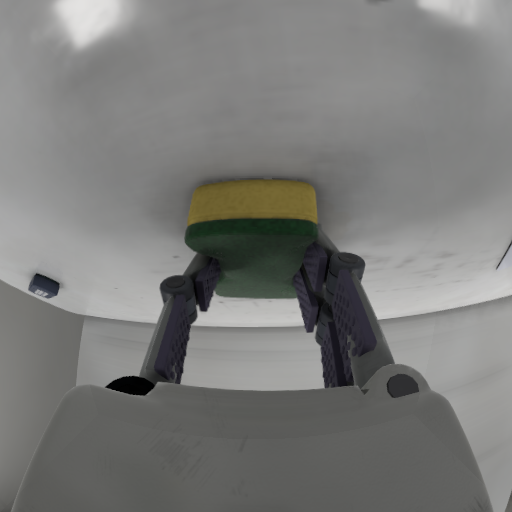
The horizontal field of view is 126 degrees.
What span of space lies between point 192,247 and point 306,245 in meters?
0.05

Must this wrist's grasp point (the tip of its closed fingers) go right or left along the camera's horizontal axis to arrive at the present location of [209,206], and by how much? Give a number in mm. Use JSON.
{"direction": "left", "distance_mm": 23}

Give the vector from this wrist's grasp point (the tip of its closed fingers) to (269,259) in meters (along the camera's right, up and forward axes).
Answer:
(0.005, 0.005, -0.014)

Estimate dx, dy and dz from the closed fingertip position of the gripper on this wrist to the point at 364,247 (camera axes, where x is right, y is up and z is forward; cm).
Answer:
(8.2, 1.3, 3.7)

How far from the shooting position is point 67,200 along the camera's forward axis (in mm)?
118

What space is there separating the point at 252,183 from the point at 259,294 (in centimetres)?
8.9

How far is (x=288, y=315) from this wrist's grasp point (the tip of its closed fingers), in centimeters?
27.5

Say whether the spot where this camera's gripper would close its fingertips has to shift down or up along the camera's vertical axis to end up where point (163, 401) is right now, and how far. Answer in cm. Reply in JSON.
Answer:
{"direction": "down", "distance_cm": 2.1}

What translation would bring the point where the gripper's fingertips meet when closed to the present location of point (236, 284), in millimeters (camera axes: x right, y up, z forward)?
(-15, -12, 22)

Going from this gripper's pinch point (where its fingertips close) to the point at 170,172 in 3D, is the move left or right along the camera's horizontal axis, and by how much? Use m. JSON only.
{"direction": "left", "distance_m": 0.044}

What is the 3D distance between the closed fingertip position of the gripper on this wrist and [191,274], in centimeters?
4.1

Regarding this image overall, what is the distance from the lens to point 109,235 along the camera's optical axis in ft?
0.52

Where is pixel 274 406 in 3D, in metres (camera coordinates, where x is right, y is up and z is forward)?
(0.003, -0.028, 0.037)

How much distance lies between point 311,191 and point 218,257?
0.186ft

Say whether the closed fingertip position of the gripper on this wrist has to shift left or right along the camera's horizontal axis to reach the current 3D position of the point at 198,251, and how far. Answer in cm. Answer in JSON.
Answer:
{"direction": "left", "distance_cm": 3.0}

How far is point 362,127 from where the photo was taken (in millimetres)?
78

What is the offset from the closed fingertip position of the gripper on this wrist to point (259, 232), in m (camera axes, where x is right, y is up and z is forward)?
(-0.001, 0.016, -0.035)

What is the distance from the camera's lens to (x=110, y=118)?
0.07 metres

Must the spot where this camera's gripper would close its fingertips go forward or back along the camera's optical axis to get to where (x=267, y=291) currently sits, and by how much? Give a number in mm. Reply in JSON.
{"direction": "forward", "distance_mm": 33}

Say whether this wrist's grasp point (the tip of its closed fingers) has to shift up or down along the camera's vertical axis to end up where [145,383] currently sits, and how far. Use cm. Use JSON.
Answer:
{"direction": "down", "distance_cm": 2.7}
